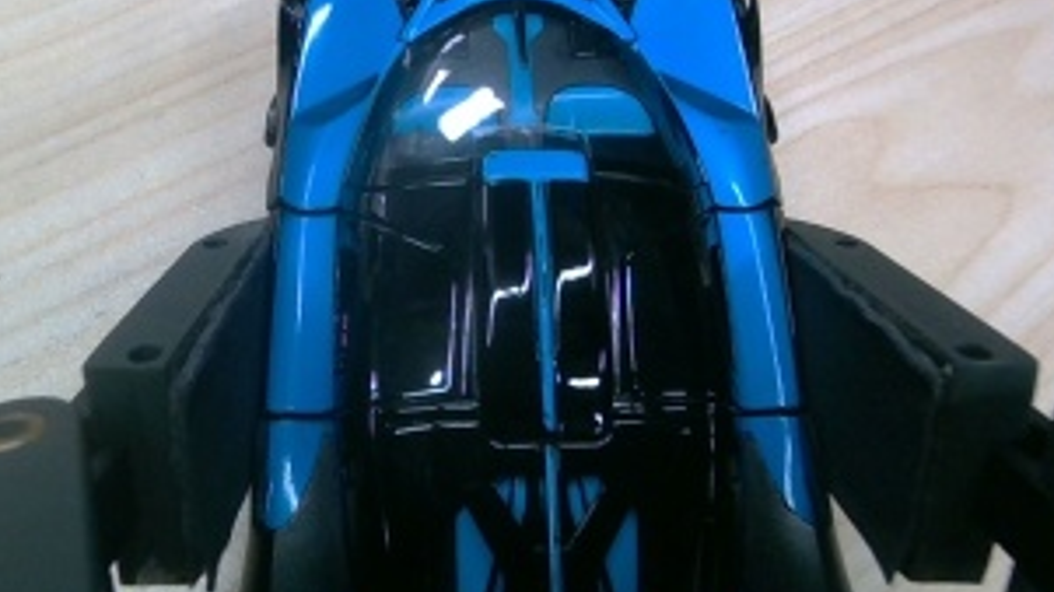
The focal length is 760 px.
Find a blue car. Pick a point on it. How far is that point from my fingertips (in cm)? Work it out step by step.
Where the fingertips would meet: at (513, 271), depth ≈ 11.4 cm
Blue car: at (537, 478), depth ≈ 7.5 cm
Forward = object depth - fingertip depth = 7.5 - 11.4 = -3.9 cm
Right of the fingertips ≈ -0.1 cm
Down from the fingertips ≈ 1.8 cm
Distance = √(forward² + right² + down²) = √((-3.9)² + (-0.1)² + 1.8²) = 4.3 cm
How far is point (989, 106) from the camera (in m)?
0.136
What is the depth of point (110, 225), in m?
0.120
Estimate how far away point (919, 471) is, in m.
0.066
